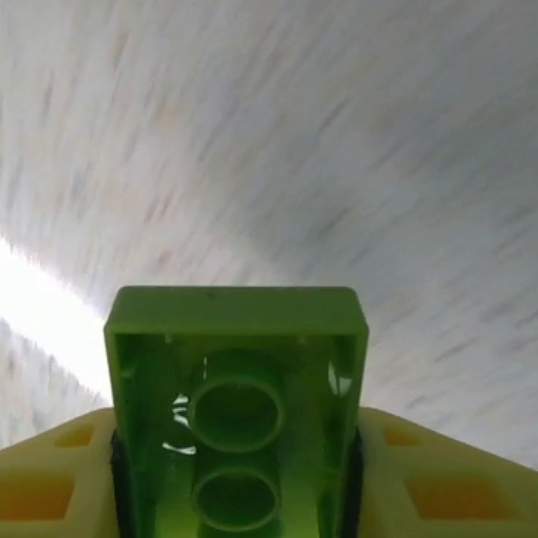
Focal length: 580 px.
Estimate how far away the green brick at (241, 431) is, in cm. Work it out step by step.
Real size ≈ 3.1 cm
Edges: (119, 431), (354, 431)
Apparent size = 354 - 119 = 235 px
Depth = focal length · real size / apparent size = 580 · 3.1 / 235 = 7.7 cm
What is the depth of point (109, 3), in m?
0.144
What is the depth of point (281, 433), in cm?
8.0
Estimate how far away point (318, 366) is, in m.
0.077
